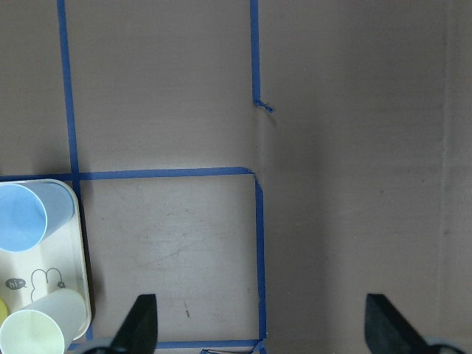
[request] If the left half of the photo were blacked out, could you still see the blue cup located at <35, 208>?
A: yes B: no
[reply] B
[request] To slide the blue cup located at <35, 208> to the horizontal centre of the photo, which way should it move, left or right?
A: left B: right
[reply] B
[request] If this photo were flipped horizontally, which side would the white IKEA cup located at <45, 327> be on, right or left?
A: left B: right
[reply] B
